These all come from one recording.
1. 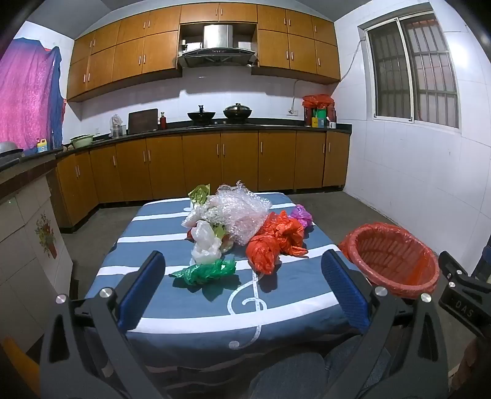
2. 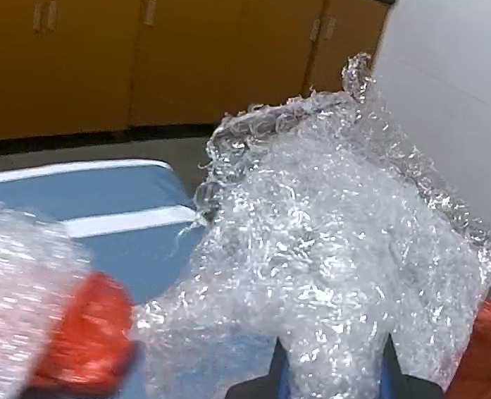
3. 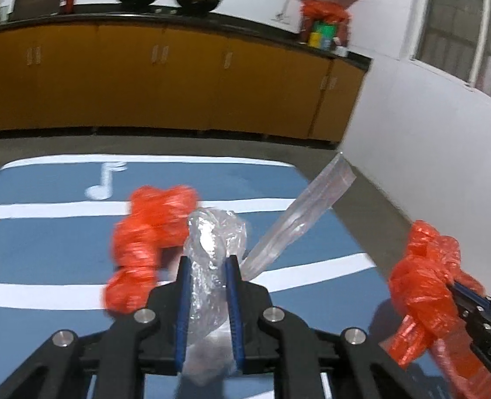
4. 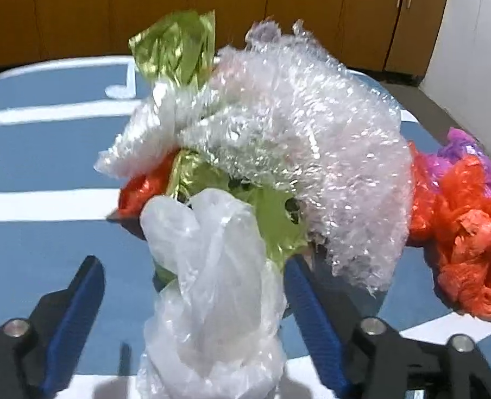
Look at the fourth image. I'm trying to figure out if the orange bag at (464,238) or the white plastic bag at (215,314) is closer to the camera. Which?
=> white plastic bag
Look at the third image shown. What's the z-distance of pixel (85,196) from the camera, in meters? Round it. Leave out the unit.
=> 0.31
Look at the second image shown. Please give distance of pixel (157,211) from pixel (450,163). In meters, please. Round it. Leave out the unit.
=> 1.56
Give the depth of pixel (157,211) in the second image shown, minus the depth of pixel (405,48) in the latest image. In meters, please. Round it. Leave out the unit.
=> -1.26
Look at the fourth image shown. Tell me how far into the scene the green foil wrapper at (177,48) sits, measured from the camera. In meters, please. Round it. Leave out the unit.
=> 0.22
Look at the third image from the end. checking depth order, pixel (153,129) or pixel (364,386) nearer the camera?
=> pixel (364,386)
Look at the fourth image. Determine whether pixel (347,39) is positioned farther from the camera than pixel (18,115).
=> yep
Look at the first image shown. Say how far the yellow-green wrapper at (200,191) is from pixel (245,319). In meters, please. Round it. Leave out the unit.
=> 0.35
